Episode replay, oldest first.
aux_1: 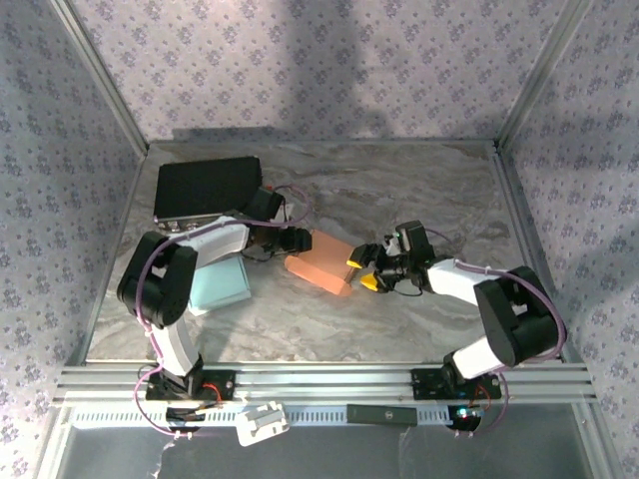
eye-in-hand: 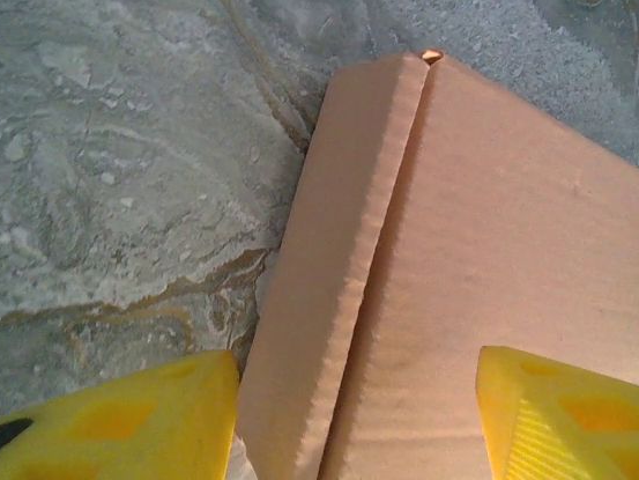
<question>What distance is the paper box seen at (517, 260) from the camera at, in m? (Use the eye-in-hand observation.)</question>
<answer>0.115 m</answer>
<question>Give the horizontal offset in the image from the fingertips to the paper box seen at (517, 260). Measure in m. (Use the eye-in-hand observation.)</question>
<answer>right 0.041 m</answer>
